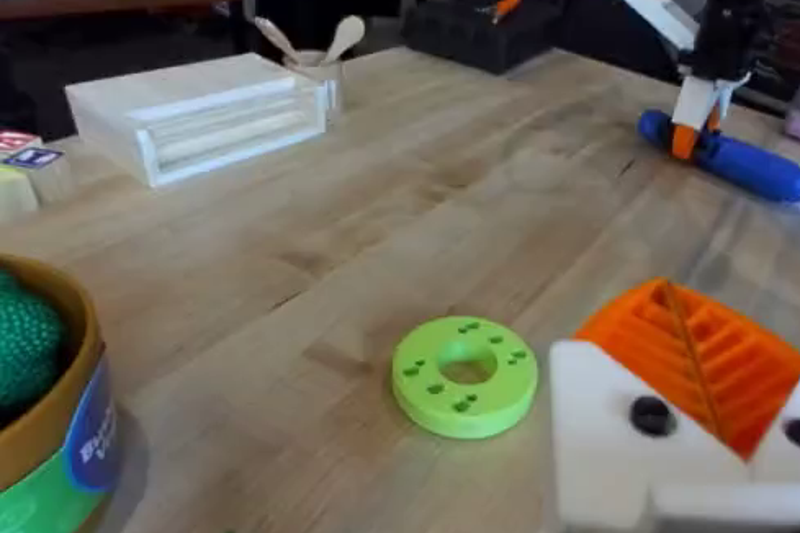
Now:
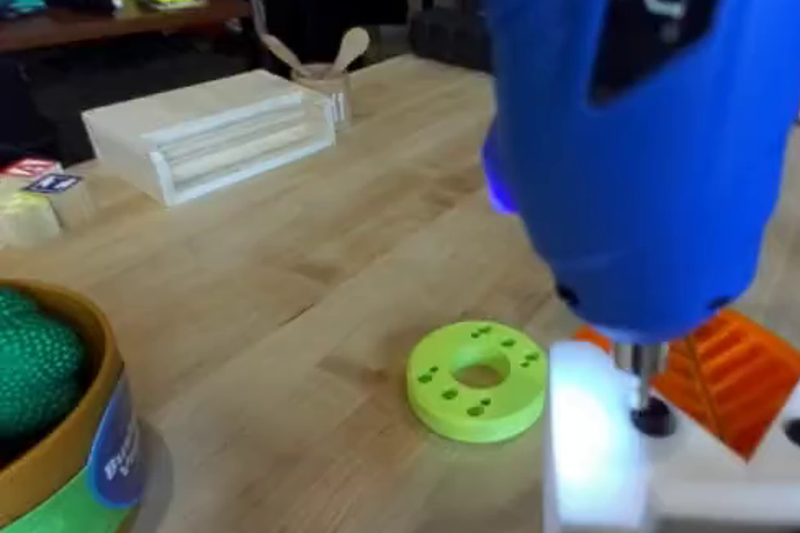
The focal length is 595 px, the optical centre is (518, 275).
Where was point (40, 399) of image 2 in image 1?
[15, 377]
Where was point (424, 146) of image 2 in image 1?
[416, 139]
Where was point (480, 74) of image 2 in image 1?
[474, 71]
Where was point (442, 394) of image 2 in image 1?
[428, 389]
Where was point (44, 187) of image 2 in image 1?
[24, 160]
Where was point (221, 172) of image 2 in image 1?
[208, 155]
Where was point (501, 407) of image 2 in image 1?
[487, 404]
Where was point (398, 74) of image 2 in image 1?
[391, 66]
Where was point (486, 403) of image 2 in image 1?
[472, 399]
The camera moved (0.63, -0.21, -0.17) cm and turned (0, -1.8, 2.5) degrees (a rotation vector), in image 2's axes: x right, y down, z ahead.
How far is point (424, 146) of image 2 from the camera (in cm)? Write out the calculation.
Match in image 1: (416, 139)
Lens distortion: small
Corrected for the turn = (416, 139) rotated by (0, 1.8, -2.5) degrees = (429, 144)
Shift in x = 429 − 424 = 5 px, too small to triangulate
Estimated depth ≈ 66.2 cm
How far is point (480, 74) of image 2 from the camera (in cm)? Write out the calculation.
Match in image 1: (474, 71)
Lens distortion: small
Corrected for the turn = (474, 71) rotated by (0, 1.8, -2.5) degrees = (484, 73)
Shift in x = 484 − 480 = 4 px, too small to triangulate
Estimated depth ≈ 87.1 cm
